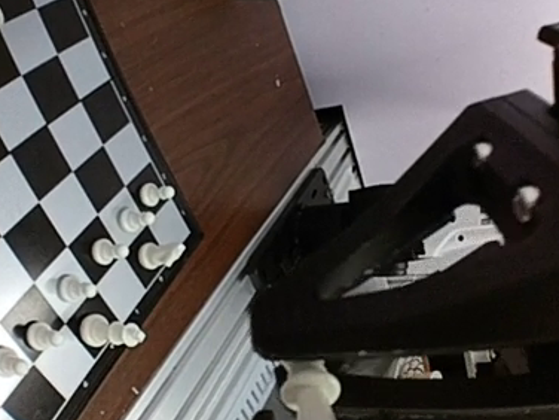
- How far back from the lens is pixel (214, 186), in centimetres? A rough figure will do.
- 44 centimetres.
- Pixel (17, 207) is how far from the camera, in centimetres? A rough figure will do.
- 25 centimetres from the camera.
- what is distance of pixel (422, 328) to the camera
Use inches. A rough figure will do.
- 3 inches.
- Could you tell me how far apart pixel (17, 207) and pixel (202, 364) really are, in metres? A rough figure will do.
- Around 0.21 metres.
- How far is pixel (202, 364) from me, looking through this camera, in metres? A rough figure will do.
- Pixel (202, 364) sits about 0.40 metres away.
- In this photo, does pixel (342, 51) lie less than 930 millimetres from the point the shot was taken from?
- Yes
